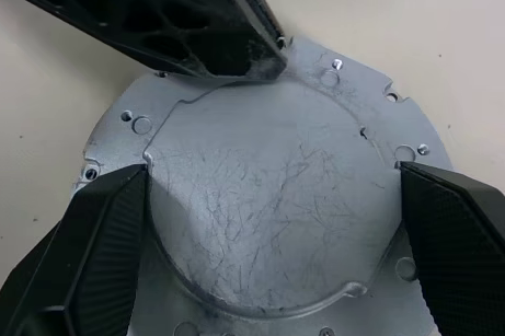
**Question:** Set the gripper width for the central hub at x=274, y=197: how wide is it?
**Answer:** 0.055 m.

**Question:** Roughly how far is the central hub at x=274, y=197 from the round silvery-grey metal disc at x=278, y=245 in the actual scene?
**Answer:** 0.010 m.

